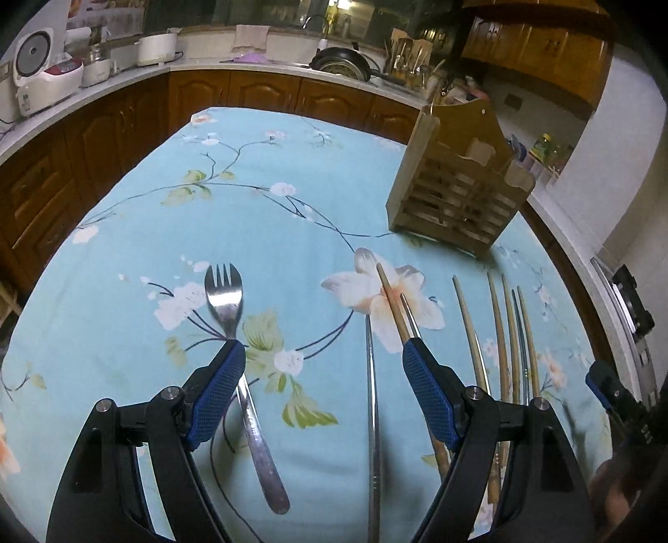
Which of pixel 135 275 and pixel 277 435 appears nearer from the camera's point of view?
pixel 277 435

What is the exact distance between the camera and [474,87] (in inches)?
49.86

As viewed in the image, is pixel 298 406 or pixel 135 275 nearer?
pixel 298 406

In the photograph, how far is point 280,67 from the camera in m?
0.902

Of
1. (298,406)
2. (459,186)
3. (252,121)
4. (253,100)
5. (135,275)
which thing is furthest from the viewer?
(253,100)

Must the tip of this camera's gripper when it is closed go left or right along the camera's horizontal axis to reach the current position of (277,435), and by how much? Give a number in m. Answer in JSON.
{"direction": "left", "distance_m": 0.026}

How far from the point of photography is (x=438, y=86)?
1.193m

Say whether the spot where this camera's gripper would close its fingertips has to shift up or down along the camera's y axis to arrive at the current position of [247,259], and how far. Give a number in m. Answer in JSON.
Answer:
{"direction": "up", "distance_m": 0.048}

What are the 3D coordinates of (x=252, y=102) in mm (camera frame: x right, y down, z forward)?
(-339, -849, 1039)

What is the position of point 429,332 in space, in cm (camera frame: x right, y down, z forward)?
(9.4, 5.0, 20.7)

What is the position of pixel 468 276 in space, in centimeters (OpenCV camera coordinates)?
(17.4, 0.2, 27.0)

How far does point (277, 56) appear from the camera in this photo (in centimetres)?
121.0

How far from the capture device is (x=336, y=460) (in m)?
0.128

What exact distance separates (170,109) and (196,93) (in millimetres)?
186

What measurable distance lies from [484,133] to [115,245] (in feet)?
1.372

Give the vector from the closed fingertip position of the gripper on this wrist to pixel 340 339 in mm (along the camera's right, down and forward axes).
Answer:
(14, 12, 54)

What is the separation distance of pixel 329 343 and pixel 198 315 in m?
0.097

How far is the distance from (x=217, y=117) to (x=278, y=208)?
332 millimetres

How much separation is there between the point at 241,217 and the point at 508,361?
311 millimetres

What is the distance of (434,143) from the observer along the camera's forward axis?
0.205 m

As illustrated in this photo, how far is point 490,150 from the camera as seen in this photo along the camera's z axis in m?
0.201

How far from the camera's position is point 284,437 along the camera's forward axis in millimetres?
132

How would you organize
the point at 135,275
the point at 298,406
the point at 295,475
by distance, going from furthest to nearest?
the point at 135,275 → the point at 298,406 → the point at 295,475

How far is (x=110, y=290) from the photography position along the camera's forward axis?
6.12 inches

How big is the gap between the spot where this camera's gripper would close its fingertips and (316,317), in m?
0.062

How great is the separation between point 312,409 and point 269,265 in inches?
4.72

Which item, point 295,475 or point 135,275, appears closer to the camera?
point 295,475
